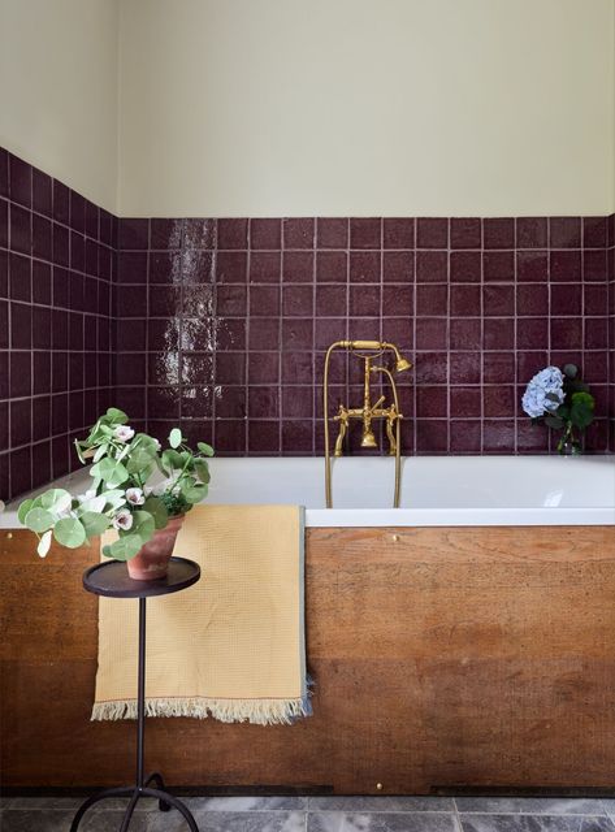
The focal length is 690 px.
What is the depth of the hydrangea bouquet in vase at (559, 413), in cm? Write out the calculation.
Opposite edges: (567, 364), (567, 454)
True size ≈ 33.1 cm
Size in pixels = 454 - 364 = 90 px
Distance from the camera = focal length × true size / size in pixels = 690 × 33.1 / 90 = 253.8 cm
